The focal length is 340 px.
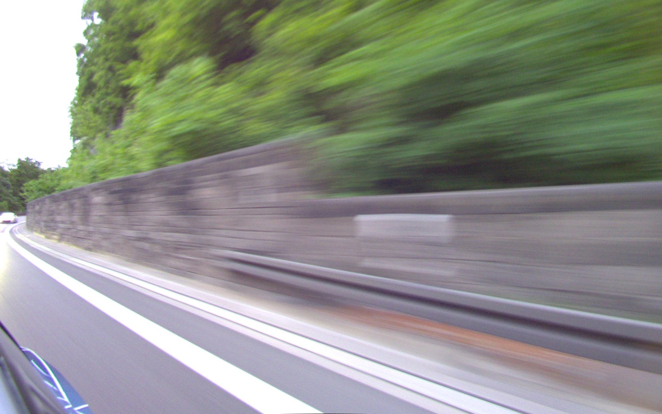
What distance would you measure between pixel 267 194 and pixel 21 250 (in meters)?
15.5

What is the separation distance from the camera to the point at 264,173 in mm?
5698

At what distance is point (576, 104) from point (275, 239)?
16.0 ft

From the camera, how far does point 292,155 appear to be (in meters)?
5.27

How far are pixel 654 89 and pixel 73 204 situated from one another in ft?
62.2

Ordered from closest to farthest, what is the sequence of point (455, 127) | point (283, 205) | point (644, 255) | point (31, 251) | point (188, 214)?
point (644, 255)
point (283, 205)
point (455, 127)
point (188, 214)
point (31, 251)

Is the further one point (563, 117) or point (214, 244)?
point (214, 244)

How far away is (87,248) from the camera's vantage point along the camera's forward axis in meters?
13.1

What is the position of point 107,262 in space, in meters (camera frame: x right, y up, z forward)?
(-6.46, -1.63, 10.16)

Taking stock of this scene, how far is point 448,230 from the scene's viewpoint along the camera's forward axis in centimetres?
409

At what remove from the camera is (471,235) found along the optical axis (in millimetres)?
3964

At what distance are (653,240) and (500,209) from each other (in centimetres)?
130

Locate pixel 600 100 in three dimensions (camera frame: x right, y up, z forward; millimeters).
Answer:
(3935, 1467, 4939)

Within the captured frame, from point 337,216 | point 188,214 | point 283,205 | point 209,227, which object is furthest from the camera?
point 188,214

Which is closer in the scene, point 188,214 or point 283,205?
point 283,205

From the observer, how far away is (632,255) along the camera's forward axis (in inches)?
129

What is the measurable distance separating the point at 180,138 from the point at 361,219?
959 centimetres

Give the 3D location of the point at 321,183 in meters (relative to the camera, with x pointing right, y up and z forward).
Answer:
(-0.06, 0.34, 5.23)

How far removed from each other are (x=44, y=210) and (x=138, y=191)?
17.5 metres

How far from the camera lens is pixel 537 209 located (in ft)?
12.2

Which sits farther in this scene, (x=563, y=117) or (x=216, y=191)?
(x=216, y=191)

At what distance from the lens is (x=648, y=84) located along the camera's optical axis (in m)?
4.39

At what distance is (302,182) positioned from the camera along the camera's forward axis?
5192 millimetres
